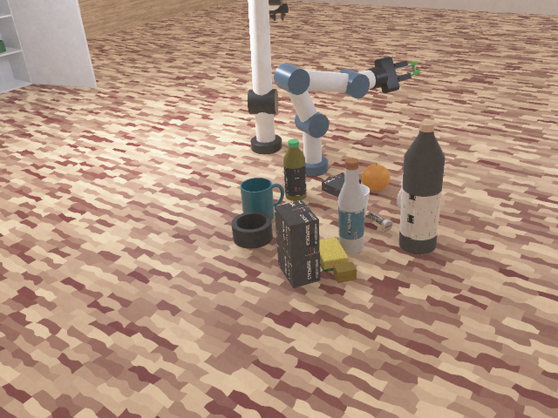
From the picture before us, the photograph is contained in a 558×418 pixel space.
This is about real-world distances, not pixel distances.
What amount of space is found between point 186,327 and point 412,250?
1.811 feet

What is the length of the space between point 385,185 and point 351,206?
33.8cm

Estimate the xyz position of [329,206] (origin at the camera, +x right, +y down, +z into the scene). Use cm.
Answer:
(13.8, -0.6, 149.8)

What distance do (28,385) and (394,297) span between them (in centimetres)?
73.2

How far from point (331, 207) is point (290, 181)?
0.443ft

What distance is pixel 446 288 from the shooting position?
1162 millimetres

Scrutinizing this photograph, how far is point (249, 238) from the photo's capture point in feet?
4.345

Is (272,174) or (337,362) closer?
(337,362)

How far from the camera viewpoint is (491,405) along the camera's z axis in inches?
35.22

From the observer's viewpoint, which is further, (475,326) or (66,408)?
(475,326)

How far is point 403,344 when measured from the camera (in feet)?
3.368

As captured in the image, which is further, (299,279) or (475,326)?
(299,279)

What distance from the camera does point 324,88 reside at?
155.8cm

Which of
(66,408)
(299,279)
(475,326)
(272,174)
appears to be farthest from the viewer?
(272,174)

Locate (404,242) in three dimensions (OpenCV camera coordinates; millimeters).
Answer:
(296, 80, 1286)

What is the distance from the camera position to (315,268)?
1.189 metres

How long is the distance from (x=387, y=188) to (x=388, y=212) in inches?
5.53

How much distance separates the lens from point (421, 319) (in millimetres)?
1084

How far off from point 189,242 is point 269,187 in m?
0.249

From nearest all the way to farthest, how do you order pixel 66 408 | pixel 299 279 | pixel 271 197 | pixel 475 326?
pixel 66 408
pixel 475 326
pixel 299 279
pixel 271 197

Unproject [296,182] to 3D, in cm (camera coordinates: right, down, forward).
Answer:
(5.0, -7.4, 150.8)

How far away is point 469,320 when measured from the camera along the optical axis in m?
1.072

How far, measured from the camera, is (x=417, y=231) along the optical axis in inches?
49.10
